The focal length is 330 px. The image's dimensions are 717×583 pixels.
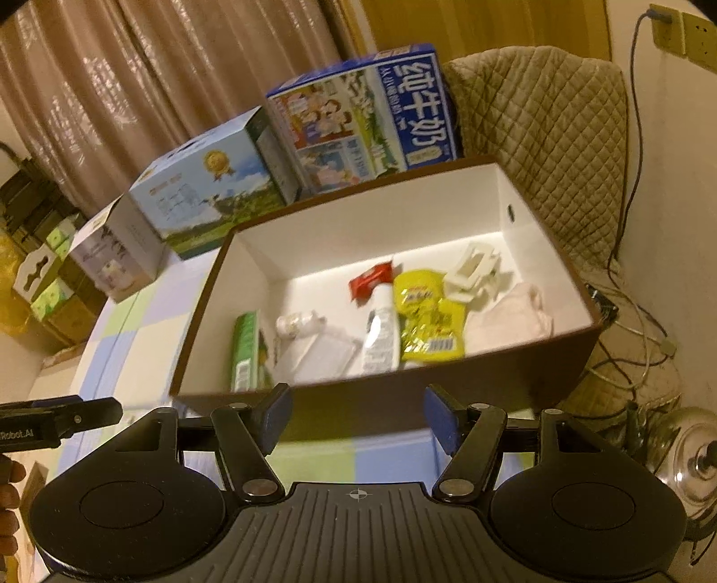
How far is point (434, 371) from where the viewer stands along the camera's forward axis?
20.4 cm

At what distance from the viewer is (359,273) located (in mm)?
446

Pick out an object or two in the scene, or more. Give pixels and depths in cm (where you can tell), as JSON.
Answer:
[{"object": "pale cloth", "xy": [511, 319], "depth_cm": 27.3}, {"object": "yellow sachet", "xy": [426, 314], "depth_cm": 34.8}, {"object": "white clip", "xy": [475, 269], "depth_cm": 34.7}, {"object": "quilted chair", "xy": [560, 144], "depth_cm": 51.5}, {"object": "metal pot lid", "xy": [690, 453]}, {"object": "red packet", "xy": [370, 278], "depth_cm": 39.6}]

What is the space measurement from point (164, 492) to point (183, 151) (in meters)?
0.62

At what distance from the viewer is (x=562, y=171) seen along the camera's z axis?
1.815 ft

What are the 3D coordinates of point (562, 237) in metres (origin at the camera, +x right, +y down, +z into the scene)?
(0.475, -0.171, 0.664)

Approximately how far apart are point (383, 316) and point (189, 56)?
146.4 cm

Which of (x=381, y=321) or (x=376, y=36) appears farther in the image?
(x=376, y=36)

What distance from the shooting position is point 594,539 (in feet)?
0.12

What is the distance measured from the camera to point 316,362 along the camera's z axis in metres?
0.38

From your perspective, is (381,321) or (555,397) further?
(381,321)

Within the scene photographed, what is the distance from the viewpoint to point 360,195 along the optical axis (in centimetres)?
37.5

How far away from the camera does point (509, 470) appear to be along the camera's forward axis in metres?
0.22

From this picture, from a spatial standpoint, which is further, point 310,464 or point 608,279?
point 608,279

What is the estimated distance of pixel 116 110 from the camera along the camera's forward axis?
1064 millimetres

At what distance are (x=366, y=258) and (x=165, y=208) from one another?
40.5 cm

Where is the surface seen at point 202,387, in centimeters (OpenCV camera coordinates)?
(-15.1, 7.4, 29.7)

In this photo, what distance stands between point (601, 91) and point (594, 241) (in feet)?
1.20
